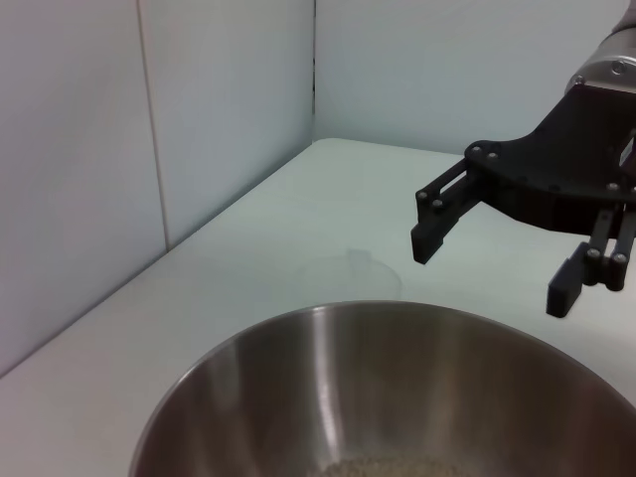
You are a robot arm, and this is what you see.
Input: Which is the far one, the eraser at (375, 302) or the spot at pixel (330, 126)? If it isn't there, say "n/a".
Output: n/a
